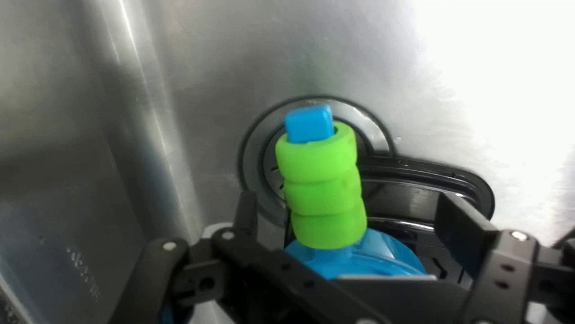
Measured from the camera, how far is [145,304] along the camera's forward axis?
0.273 feet

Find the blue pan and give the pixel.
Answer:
[391,253]

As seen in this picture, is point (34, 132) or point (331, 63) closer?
point (34, 132)

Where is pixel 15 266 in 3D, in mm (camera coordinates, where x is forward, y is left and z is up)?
(143, 118, -45)

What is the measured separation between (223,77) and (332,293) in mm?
172

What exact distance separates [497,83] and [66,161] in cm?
25.3

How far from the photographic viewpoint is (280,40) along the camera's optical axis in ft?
0.666

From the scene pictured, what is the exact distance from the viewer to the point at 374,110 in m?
0.218

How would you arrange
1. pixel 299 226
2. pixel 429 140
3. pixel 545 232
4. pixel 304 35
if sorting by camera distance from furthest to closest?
pixel 545 232, pixel 429 140, pixel 304 35, pixel 299 226

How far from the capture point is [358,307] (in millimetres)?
74

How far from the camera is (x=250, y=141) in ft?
0.781

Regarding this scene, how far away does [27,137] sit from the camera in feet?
0.502

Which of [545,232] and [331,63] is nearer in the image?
[331,63]

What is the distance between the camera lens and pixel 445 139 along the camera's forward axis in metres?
0.223

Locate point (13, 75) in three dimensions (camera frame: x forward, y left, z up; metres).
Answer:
(0.148, 0.123, 0.039)

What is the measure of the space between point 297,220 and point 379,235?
0.202 ft

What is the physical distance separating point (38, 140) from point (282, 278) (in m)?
0.145

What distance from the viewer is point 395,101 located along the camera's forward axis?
0.214 meters
